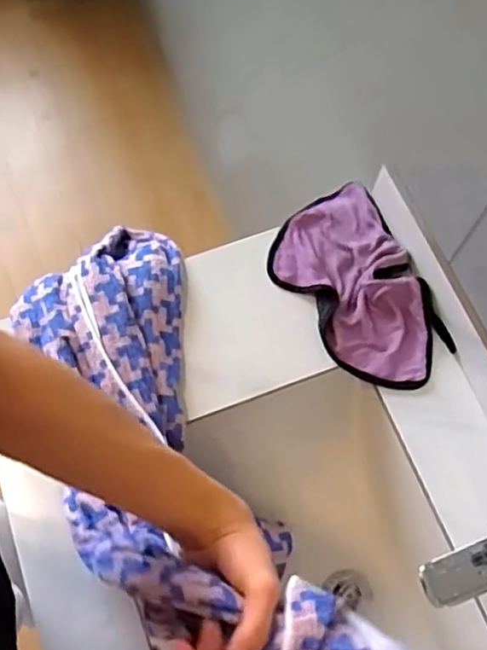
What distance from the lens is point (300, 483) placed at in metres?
0.75

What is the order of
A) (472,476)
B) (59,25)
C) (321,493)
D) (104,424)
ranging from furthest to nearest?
(59,25) > (321,493) > (472,476) > (104,424)

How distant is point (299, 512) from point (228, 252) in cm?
31.5

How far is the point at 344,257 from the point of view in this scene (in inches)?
28.33

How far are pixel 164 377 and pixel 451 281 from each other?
0.31 m

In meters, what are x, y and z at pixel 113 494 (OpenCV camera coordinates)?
(-0.097, 0.125, 0.469)

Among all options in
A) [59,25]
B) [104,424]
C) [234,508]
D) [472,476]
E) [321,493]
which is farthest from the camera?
[59,25]

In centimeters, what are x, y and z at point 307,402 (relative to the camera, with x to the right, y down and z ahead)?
(7.0, 8.4, 69.9)

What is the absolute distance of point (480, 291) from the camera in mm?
662

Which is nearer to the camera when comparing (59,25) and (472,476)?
(472,476)

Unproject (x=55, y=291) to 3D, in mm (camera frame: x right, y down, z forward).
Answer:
(-202, -36, 687)

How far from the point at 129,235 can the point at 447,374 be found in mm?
402

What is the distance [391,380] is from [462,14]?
4.956ft

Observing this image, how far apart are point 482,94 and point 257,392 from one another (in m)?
1.72

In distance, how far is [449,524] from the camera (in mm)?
646

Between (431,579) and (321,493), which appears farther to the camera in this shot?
(321,493)

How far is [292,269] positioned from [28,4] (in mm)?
1704

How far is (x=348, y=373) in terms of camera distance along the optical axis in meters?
0.69

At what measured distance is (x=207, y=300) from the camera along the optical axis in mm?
718

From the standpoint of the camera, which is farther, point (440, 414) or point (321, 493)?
point (321, 493)

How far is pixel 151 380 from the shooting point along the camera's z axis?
0.63m

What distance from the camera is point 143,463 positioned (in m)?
0.46

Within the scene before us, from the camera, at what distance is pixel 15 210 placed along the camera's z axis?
6.292 feet
